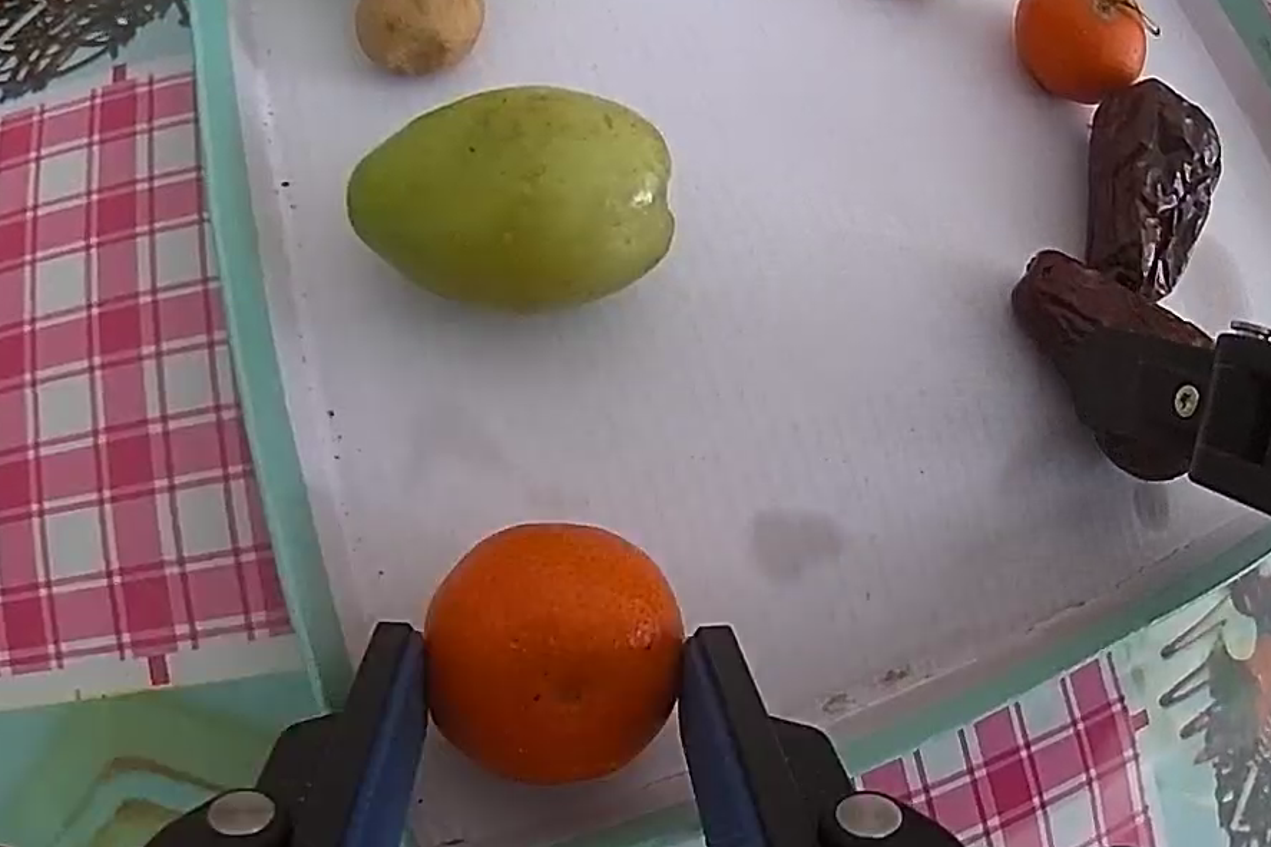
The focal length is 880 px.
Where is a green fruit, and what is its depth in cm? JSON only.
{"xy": [512, 197], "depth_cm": 12.9}
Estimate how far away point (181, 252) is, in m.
0.16
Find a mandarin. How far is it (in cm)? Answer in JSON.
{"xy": [555, 651], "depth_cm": 11.3}
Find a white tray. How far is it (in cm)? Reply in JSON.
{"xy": [814, 209], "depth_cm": 17.3}
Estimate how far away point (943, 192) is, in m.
0.18
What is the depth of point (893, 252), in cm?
17.2
